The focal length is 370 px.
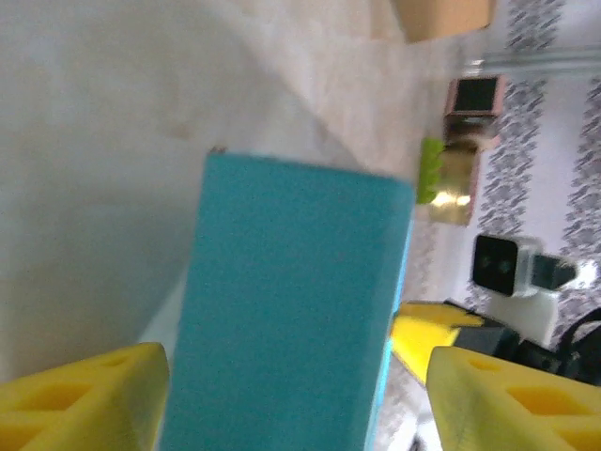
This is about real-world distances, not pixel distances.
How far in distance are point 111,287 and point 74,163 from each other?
0.101 feet

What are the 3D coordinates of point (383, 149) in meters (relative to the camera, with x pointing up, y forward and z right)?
(0.054, 0.252, 0.061)

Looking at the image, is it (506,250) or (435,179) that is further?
(435,179)

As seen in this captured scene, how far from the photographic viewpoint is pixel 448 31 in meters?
0.24

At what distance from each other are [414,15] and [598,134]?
1.919 ft

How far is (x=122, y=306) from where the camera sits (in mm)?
93

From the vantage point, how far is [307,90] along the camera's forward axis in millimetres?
155

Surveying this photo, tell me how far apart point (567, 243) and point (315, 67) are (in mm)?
656

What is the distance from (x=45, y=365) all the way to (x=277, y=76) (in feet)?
0.37

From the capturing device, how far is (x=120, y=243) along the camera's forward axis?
0.09 meters

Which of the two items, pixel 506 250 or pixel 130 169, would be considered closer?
pixel 130 169

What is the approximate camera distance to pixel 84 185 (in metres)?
0.08

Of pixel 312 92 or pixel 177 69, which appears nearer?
pixel 177 69

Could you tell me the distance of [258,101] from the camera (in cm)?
12.8

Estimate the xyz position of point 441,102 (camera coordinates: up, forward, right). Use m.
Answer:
(0.136, 0.398, 0.160)

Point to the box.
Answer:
(291, 311)

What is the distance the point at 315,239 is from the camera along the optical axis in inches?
3.22

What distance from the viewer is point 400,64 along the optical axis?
0.26 m
